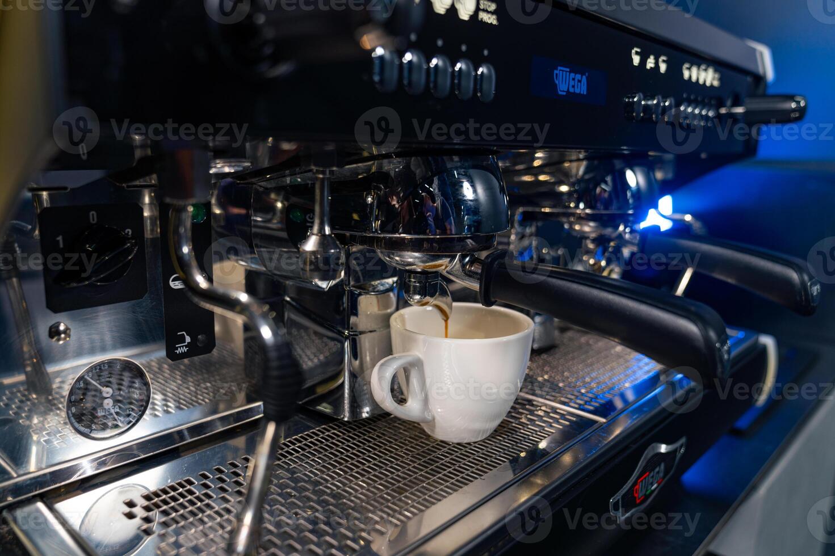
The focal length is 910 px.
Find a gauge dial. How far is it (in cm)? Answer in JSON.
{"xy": [108, 398], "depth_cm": 47.8}
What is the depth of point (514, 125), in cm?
44.1
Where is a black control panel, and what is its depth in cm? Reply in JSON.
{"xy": [93, 255], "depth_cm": 45.4}
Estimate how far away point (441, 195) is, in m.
0.43
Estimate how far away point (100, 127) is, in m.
0.32
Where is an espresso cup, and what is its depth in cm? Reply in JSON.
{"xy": [456, 368], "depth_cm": 49.7}
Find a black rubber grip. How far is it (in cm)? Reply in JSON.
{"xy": [615, 311], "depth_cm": 45.1}
